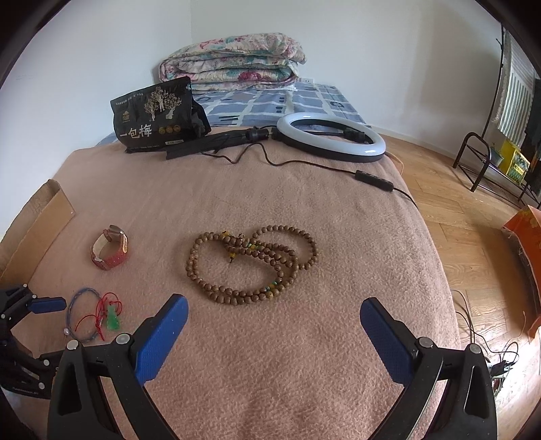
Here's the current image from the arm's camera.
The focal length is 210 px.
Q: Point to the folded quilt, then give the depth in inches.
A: (233, 61), 29 in
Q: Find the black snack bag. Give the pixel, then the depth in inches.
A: (156, 117), 13 in
